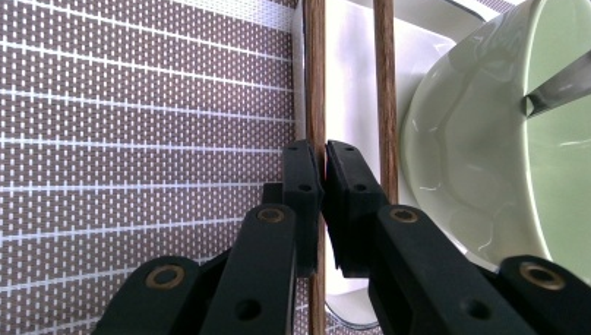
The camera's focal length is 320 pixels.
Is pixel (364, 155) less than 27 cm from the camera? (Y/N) Y
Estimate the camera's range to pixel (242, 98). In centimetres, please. 11.9 cm
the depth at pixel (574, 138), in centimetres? 16.7 cm
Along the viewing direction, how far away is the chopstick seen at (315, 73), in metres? 0.107 m
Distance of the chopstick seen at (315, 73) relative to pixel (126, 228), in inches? 3.1 in
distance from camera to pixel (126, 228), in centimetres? 9.6 cm
